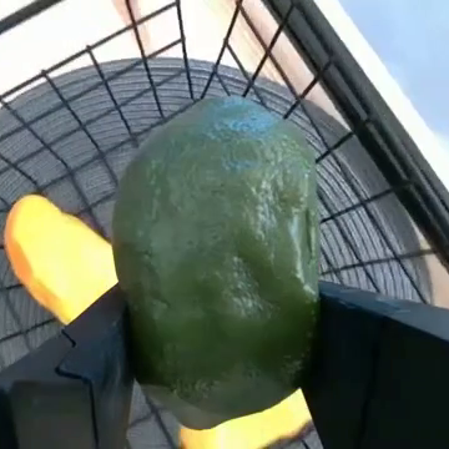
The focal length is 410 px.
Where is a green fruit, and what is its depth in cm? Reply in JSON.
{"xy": [217, 222], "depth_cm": 7.8}
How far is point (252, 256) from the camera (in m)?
0.078
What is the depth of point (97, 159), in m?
0.287
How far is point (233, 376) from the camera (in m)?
0.083
